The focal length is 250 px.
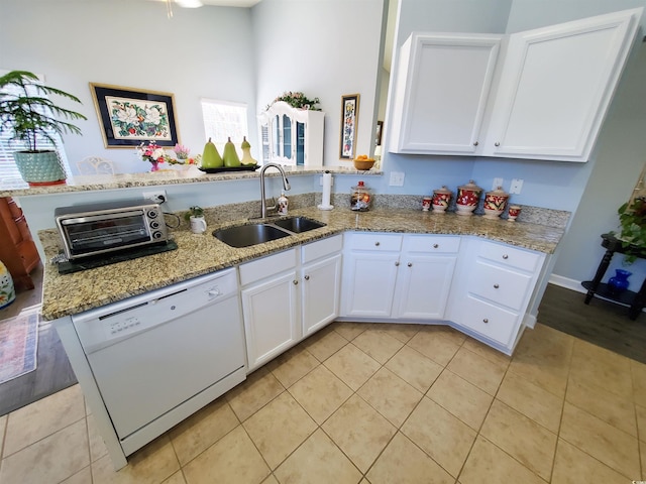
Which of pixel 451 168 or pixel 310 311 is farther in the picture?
pixel 451 168

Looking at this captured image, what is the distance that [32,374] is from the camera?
5.31 ft

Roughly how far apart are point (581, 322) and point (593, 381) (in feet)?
2.63

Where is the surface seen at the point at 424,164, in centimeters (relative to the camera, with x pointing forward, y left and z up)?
(218, -88, 67)

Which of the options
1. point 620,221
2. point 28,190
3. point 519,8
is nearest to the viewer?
point 28,190

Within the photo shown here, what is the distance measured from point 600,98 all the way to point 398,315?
5.98ft

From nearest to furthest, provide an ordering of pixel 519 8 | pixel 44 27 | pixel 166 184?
1. pixel 166 184
2. pixel 519 8
3. pixel 44 27

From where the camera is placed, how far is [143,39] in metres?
3.83

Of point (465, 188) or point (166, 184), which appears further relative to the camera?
point (465, 188)

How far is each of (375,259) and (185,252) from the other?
125 centimetres

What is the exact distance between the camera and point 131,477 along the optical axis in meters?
1.12

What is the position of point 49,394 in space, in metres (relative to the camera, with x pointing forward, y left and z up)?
(1.50, 1.62, -0.91)

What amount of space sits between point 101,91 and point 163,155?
1.89m

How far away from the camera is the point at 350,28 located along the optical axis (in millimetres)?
3398

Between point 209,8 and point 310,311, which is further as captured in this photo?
point 209,8

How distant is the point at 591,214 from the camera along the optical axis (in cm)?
248

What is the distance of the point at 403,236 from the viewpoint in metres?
1.81

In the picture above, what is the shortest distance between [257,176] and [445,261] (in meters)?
1.50

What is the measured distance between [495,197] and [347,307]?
1.46 m

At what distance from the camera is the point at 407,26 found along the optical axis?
6.05 ft

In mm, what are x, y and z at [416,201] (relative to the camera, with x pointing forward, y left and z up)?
(2271, -841, 368)

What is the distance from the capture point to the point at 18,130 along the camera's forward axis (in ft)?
3.34

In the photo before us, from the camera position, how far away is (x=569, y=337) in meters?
2.03
